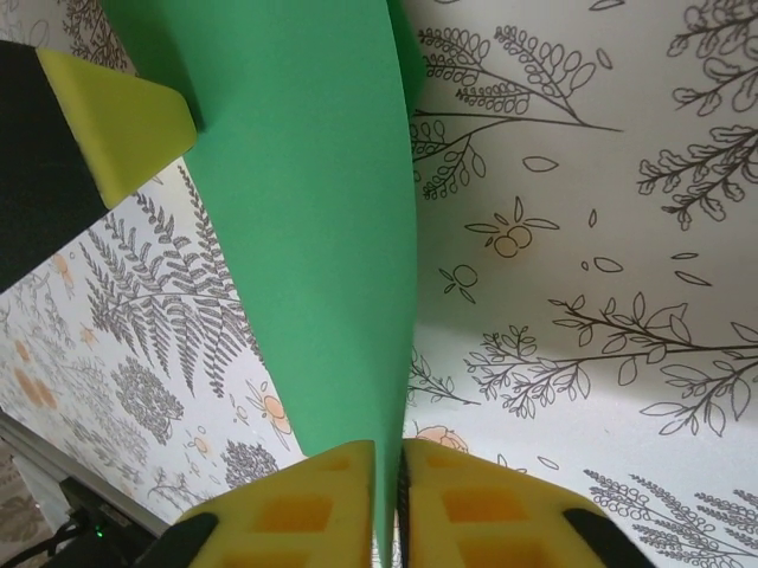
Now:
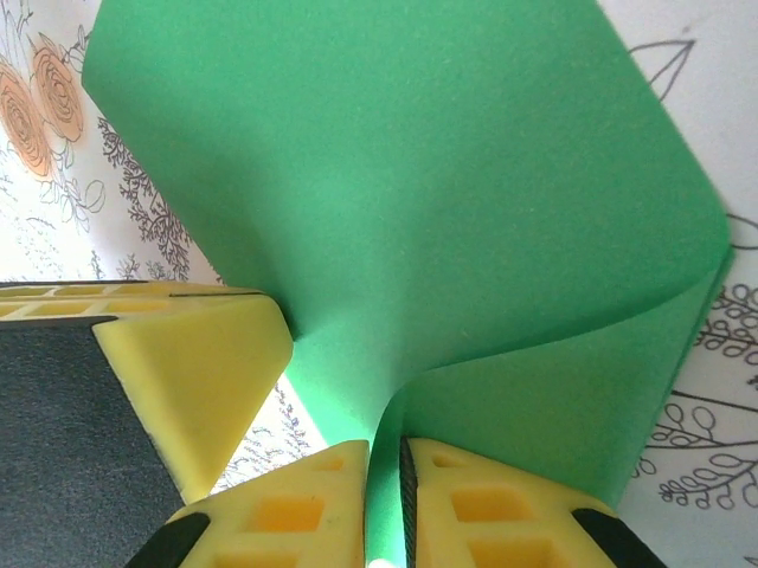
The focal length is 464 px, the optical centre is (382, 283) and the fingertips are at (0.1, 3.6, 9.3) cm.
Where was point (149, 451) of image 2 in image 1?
[76, 154]
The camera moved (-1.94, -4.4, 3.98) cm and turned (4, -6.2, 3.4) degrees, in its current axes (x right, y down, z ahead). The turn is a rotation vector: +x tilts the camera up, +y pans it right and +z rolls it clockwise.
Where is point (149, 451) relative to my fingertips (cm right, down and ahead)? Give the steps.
Match in image 1: (76, 154)
Lens distortion: small
Corrected for the turn = (76, 154) rotated by (-4, 6.2, -3.4) degrees = (142, 211)
Parallax in y = 211 − 451 = -240 px
Pixels from centre = 211 − 283 = -72 px
Depth = (focal length × move down − pixels from centre × move ahead) / parallax = (464 × (-4.4) − (-72) × 3.98) / (-240) = (-2041.6 − (-286.56)) / (-240) = -1755.04 / (-240) = 7.3 cm
Right of the camera = (x − centre x) × depth / focal length = (149 − 382) × 7.3 / 464 = -3.7 cm
Down from the camera = (y − centre y) × depth / focal length = (451 − 283) × 7.3 / 464 = 2.6 cm
From the fingertips = (right, down, depth) − fingertips = (-3.7, 2.6, 7.3) − (0.1, 3.6, 9.3) = (-3.8, -1.0, -2.0) cm
Between the fingers? maybe
